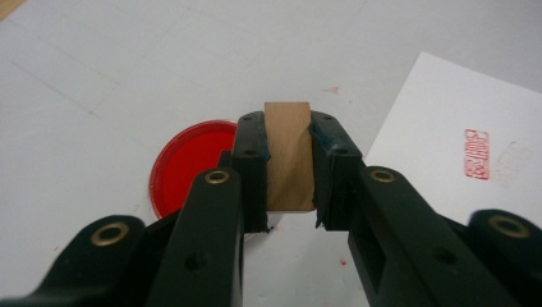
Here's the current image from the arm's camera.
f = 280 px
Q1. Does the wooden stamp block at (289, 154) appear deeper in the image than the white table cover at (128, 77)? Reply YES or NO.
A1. NO.

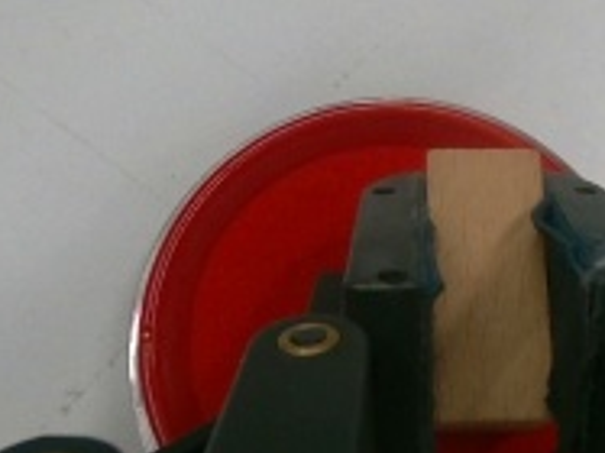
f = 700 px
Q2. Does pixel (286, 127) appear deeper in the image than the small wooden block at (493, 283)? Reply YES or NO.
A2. YES.

